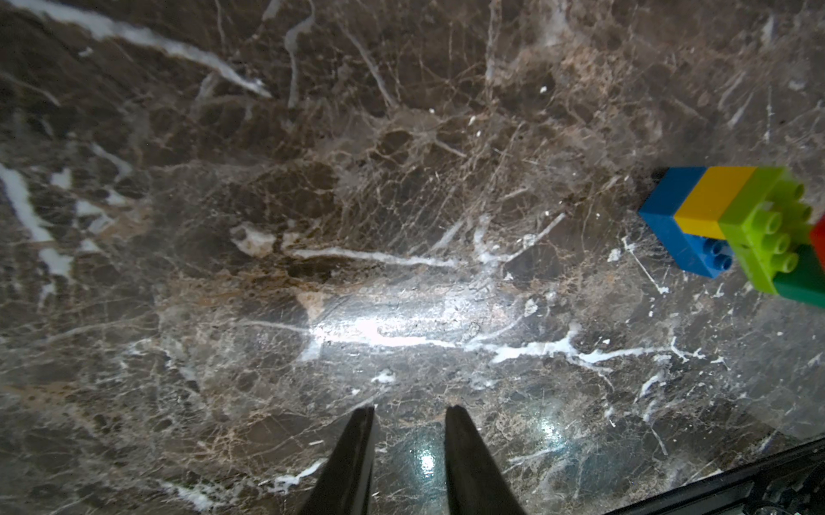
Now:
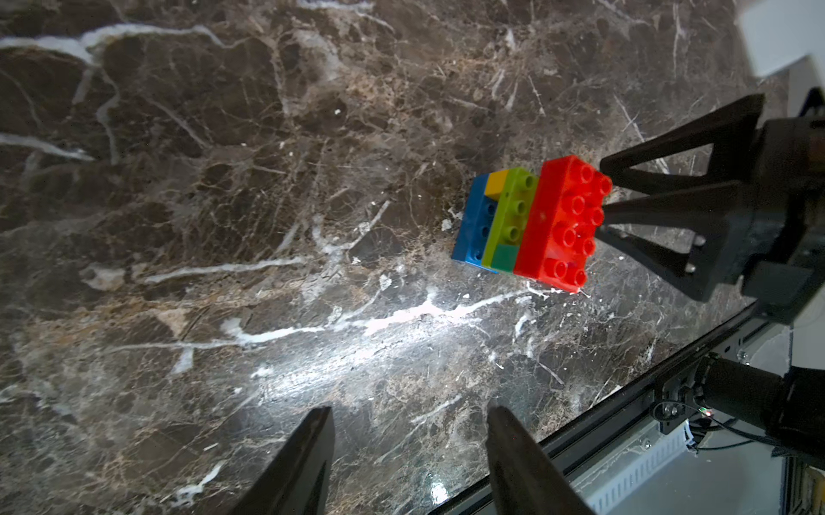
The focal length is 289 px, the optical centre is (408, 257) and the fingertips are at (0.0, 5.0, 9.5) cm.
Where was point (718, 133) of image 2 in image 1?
out of view
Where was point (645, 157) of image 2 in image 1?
out of view
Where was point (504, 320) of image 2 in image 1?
[634, 376]
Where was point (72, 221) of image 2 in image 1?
[235, 168]
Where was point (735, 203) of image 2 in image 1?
out of view
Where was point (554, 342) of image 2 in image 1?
[675, 410]
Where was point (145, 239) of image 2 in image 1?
[303, 205]
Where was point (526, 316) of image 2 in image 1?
[658, 376]
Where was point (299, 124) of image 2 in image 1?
[498, 97]
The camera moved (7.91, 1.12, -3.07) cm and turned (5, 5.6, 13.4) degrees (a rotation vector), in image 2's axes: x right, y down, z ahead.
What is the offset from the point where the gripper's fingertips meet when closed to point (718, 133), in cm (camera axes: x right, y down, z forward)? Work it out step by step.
Same point in image 1: out of view, so can't triangulate
Depth: about 16.6 cm
Right of the camera: about 17.9 cm
Down from the camera: about -6.7 cm
From the fingertips = (right, down, depth) - fingertips = (17.9, -6.7, 16.6) - (0.0, 5.0, 9.5) = (17.9, -11.7, 7.1) cm
Would closing now pinch that exact spot? no
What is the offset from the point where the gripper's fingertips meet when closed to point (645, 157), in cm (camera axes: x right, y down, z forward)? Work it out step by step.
Same point in image 1: out of view, so can't triangulate
Depth: about 19.4 cm
Right of the camera: about 16.0 cm
Down from the camera: about -6.4 cm
From the fingertips = (right, down, depth) - fingertips = (16.0, -6.4, 19.4) - (0.0, 5.0, 9.5) = (16.0, -11.4, 9.9) cm
Would closing now pinch that exact spot? no
